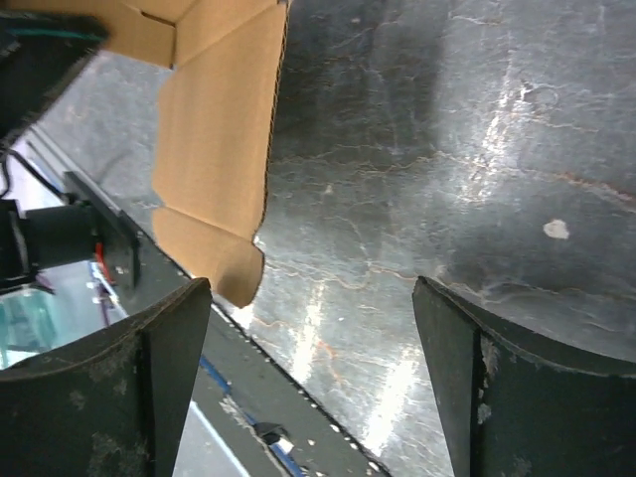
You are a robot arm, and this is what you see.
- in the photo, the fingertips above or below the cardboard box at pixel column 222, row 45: below
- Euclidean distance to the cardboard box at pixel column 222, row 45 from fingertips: 4.2 in
